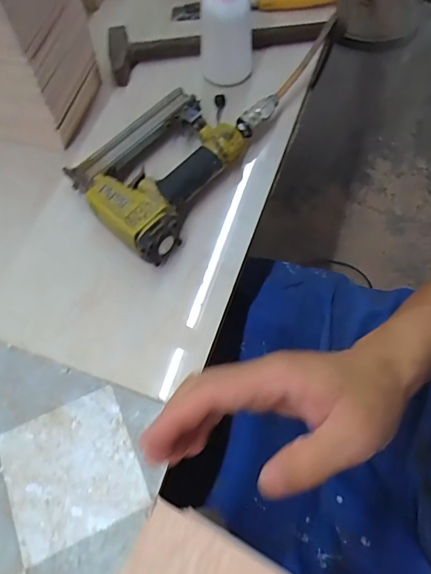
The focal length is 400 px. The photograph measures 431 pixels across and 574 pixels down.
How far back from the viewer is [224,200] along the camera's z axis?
43.7 centimetres

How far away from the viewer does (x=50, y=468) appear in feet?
1.10

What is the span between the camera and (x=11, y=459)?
338 millimetres

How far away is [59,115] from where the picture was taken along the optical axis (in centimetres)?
43.2

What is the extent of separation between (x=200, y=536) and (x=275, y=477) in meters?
0.06

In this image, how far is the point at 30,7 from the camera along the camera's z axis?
372 mm

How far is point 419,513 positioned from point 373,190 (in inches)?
43.80

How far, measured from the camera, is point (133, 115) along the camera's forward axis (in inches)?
20.16

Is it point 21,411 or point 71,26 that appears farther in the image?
point 71,26

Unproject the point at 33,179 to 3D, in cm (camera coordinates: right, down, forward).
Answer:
(-20.5, -12.1, 44.5)

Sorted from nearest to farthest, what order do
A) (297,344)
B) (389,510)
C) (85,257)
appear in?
1. (389,510)
2. (85,257)
3. (297,344)

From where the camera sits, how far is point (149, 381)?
360mm

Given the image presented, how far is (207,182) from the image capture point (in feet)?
1.36

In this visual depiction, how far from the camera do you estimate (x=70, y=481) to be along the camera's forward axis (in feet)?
1.08

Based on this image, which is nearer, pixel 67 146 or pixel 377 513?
pixel 377 513

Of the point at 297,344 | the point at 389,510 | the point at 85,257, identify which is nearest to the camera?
the point at 389,510

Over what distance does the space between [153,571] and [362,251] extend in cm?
116.0

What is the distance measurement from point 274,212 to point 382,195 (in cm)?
34.3

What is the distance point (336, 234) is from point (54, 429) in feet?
3.49

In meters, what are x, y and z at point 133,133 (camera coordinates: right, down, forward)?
(-0.095, -0.177, 0.457)

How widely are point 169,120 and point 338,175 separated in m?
0.97

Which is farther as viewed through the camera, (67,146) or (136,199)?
(67,146)

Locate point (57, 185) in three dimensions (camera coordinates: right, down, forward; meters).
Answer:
(-0.175, -0.113, 0.438)
